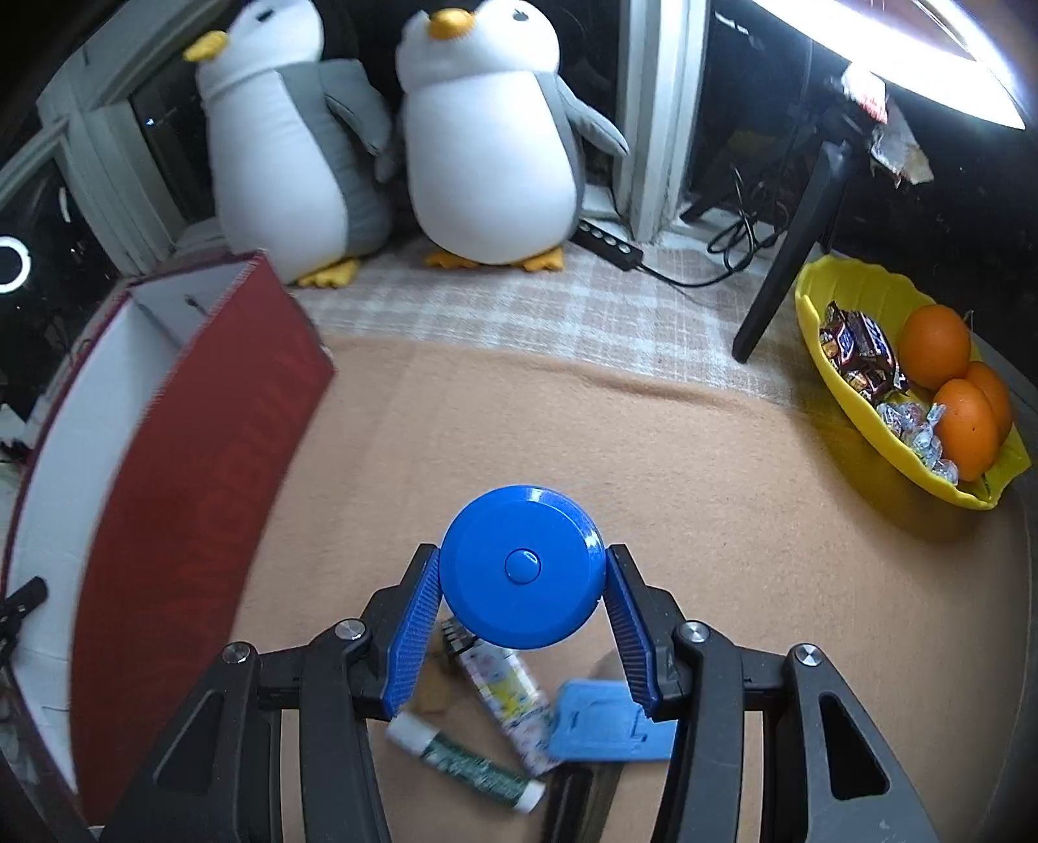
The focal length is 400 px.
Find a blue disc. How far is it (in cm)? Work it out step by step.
Pixel: (520, 557)
Opposite edges: (440, 567), (604, 567)
Size in pixels = 604 - 440 = 164 px
Actual size ≈ 4.6 cm
Distance = focal length * actual size / size in pixels = 400 * 4.6 / 164 = 11.2 cm
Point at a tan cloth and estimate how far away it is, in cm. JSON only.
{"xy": [780, 531], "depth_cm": 17.6}
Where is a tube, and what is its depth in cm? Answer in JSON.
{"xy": [420, 738], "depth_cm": 13.2}
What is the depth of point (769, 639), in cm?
15.1
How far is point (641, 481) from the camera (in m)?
0.194
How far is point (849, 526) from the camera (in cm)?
17.2
